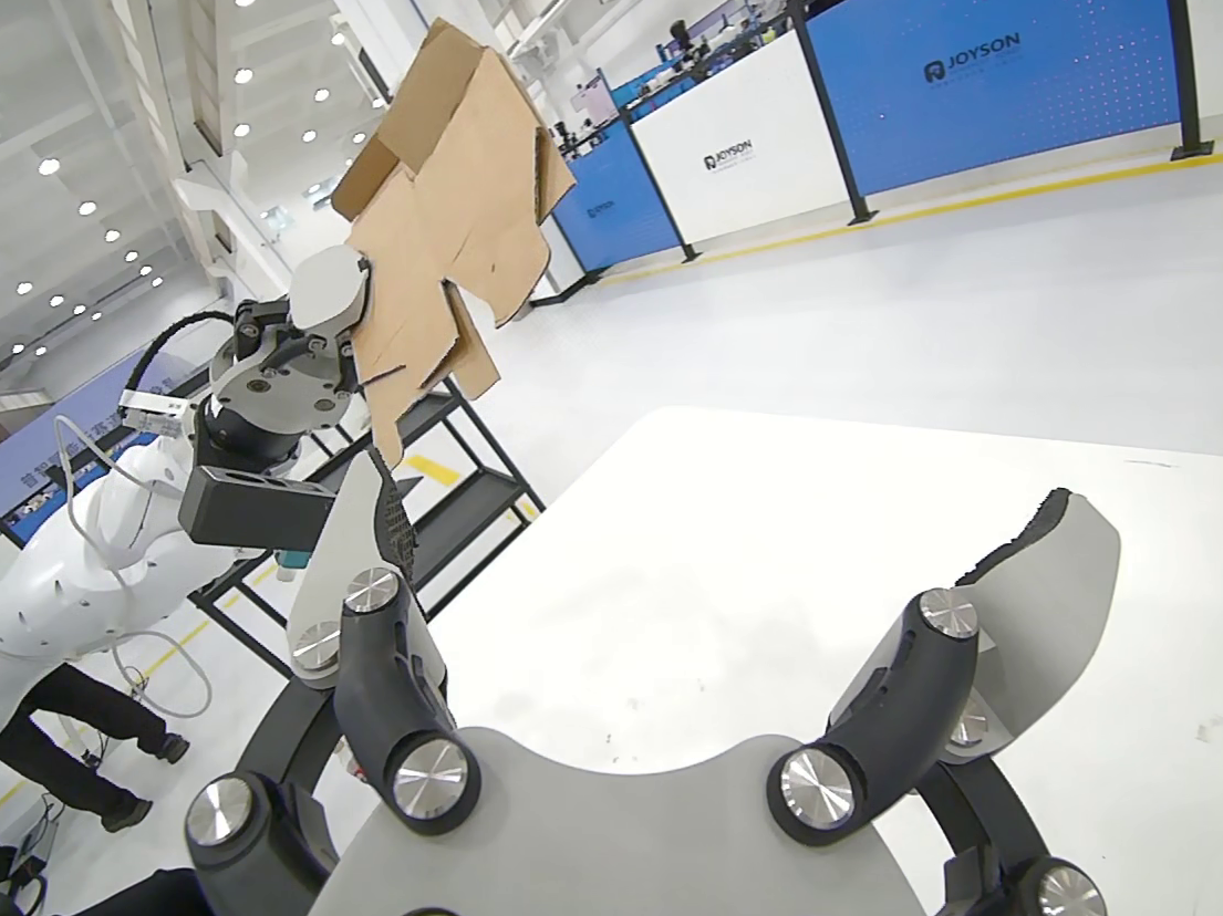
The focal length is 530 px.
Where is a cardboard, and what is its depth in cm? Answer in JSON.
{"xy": [447, 194], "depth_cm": 23.6}
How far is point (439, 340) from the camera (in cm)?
23.1
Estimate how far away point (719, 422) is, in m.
0.77
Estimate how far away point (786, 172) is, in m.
3.06
